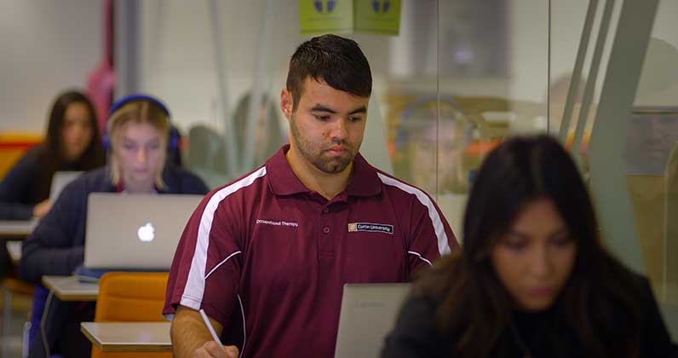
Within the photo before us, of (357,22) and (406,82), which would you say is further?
(406,82)

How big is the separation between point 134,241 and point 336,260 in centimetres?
222

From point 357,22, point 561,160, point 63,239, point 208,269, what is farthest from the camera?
point 63,239

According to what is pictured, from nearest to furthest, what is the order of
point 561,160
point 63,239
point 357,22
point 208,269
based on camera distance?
point 561,160, point 208,269, point 357,22, point 63,239

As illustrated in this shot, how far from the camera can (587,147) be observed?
484 cm

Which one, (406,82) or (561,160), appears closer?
(561,160)

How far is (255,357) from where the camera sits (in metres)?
4.42

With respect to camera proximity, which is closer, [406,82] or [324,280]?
[324,280]

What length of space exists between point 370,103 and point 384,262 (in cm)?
219

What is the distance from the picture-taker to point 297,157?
4717 mm

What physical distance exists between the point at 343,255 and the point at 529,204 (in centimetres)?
176

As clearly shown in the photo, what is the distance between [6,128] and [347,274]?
1475 cm

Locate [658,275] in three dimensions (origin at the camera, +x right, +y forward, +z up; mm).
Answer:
(715, 4549, -216)

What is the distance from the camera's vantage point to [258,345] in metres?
4.45

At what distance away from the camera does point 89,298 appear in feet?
21.0

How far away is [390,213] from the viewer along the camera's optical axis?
15.2 ft

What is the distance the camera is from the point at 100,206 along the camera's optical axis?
260 inches

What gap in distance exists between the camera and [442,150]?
21.7 feet

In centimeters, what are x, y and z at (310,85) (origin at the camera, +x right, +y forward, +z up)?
(-6, 452, 21)

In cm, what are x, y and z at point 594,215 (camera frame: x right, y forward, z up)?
(36, 286, -5)

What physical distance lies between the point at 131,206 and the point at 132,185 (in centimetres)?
143

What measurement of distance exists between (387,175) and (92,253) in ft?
6.68

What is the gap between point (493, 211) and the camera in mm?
2772
